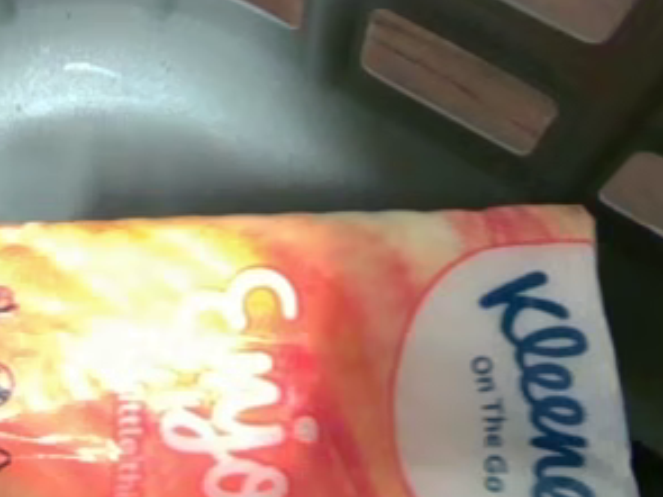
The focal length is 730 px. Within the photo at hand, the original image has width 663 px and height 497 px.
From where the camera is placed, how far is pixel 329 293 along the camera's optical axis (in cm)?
7.8

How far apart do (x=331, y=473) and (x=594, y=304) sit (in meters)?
0.034

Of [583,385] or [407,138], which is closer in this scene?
[583,385]

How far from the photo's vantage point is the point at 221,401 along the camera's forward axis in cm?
7.3

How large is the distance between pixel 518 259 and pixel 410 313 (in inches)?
0.54

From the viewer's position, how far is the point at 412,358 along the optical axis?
0.253 ft

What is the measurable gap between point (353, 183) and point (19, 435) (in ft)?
0.188

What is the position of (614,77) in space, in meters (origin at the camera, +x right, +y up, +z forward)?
(0.032, 0.019, 0.083)

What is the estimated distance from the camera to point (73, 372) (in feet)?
0.240

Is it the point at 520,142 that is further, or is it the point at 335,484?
the point at 520,142

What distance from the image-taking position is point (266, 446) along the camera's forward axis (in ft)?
0.238

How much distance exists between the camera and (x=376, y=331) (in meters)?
0.078

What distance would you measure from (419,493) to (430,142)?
53 mm

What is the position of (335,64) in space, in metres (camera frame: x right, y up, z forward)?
(0.001, 0.027, 0.105)

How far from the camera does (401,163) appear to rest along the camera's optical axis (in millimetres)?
109

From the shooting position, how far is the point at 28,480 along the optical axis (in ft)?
0.228

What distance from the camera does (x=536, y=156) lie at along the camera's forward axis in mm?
102

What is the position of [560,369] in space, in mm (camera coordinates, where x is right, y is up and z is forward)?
(23, -12, 78)

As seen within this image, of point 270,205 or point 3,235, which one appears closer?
point 3,235

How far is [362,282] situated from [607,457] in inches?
1.16

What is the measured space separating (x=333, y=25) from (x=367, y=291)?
41 mm
